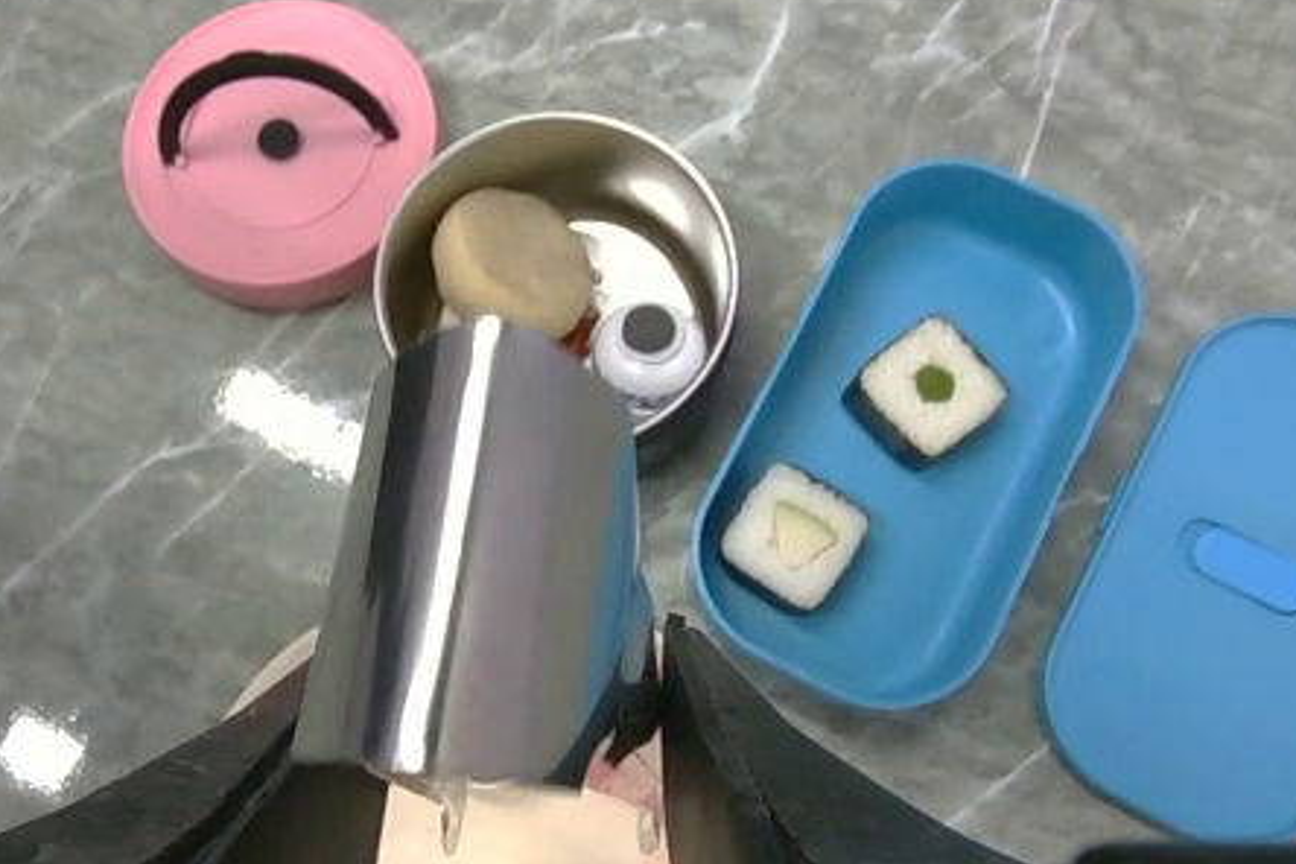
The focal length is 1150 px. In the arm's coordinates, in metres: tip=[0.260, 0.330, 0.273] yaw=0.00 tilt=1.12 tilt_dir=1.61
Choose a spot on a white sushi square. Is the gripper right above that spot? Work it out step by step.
White sushi square: at (792, 538)
Going straight down, the gripper lands at: (523, 652)
Offset right in the image ≈ 0.062 m
Offset up in the image ≈ 0.066 m
Image right, in the arm's axes = (cos(yaw), sin(yaw)) = (cos(0.00), sin(0.00)) = (1.000, 0.000)
Image up, in the arm's axes = (-sin(yaw), cos(yaw)) = (0.000, 1.000)
Move = offset right · image right + offset up · image up = 0.062 · (1.000, 0.000) + 0.066 · (0.000, 1.000) = (0.062, 0.066) m
Target = tip + move = (0.260, 0.330) + (0.062, 0.066) = (0.322, 0.396) m
Distance to move = √(0.062² + 0.066²) = 0.091 m
Lined up (within 0.02 m)? 0.091 ≥ 0.02, so no
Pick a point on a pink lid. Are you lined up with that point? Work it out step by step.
Pink lid: at (281, 135)
Going straight down, the gripper lands at: (523, 652)
Offset right in the image ≈ -0.123 m
Offset up in the image ≈ 0.226 m
Image right, in the arm's axes = (cos(yaw), sin(yaw)) = (cos(0.00), sin(0.00)) = (1.000, 0.000)
Image up, in the arm's axes = (-sin(yaw), cos(yaw)) = (0.000, 1.000)
Move = offset right · image right + offset up · image up = -0.123 · (1.000, 0.000) + 0.226 · (0.000, 1.000) = (-0.123, 0.226) m
Target = tip + move = (0.260, 0.330) + (-0.123, 0.226) = (0.137, 0.556) m
Distance to move = √((-0.123)² + 0.226²) = 0.257 m
Lined up (within 0.02 m)? 0.257 ≥ 0.02, so no
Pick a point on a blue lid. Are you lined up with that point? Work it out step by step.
Blue lid: at (1279, 523)
Going straight down, the gripper lands at: (523, 652)
Offset right in the image ≈ 0.234 m
Offset up in the image ≈ 0.075 m
Image right, in the arm's axes = (cos(yaw), sin(yaw)) = (cos(0.00), sin(0.00)) = (1.000, 0.000)
Image up, in the arm's axes = (-sin(yaw), cos(yaw)) = (0.000, 1.000)
Move = offset right · image right + offset up · image up = 0.234 · (1.000, 0.000) + 0.075 · (0.000, 1.000) = (0.234, 0.075) m
Target = tip + move = (0.260, 0.330) + (0.234, 0.075) = (0.494, 0.405) m
Distance to move = √(0.234² + 0.075²) = 0.246 m
Lined up (within 0.02 m)? 0.246 ≥ 0.02, so no
